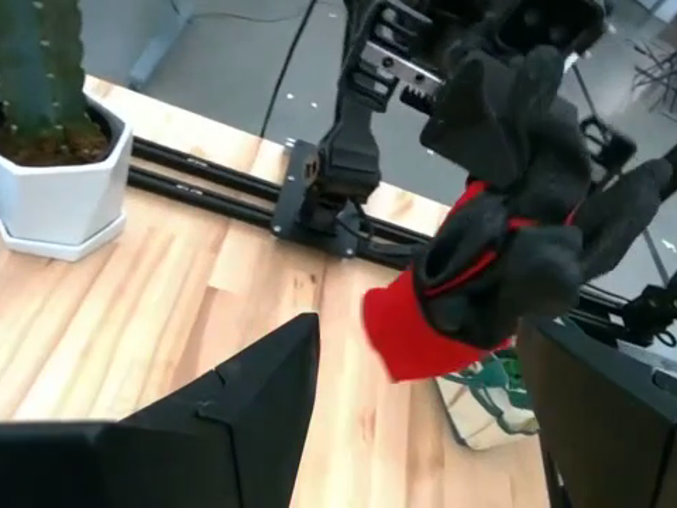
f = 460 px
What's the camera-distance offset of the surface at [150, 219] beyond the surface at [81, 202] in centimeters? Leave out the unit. 13.0
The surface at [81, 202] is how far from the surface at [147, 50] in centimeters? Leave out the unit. 186.3
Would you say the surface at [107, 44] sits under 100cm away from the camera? no
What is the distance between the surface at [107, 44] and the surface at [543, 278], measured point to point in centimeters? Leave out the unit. 232.3
